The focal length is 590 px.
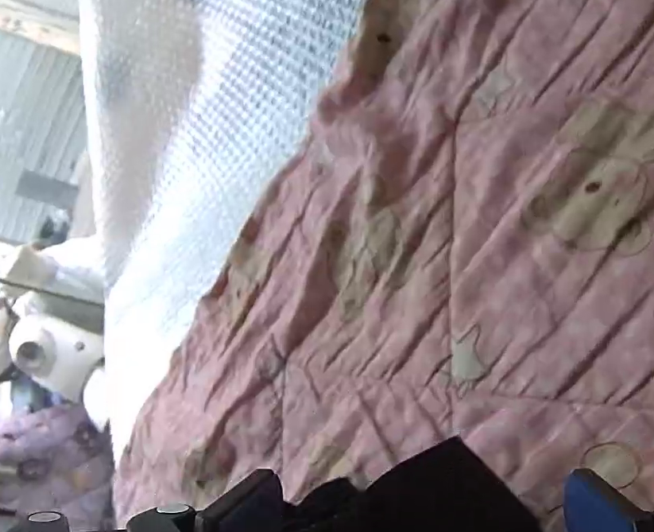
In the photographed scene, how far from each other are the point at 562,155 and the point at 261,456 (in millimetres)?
260

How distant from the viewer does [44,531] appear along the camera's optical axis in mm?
84

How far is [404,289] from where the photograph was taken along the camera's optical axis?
12.28 inches

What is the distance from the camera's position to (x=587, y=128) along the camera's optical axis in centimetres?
24.8

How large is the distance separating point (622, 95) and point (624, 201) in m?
0.051

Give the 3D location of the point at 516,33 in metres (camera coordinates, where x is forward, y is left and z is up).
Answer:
(0.281, -0.092, 0.124)

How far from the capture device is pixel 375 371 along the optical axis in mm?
313

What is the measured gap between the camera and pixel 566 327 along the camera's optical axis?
0.760 ft

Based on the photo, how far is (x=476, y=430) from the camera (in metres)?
0.251

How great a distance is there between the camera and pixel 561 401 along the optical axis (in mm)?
222

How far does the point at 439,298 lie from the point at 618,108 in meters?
0.126

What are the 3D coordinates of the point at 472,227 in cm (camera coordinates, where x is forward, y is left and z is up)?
(28.9, -7.1, 2.0)

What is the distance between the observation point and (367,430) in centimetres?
30.6

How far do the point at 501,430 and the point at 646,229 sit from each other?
106 mm

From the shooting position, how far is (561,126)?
0.852ft

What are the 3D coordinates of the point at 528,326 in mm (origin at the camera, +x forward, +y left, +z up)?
(248, -87, -25)
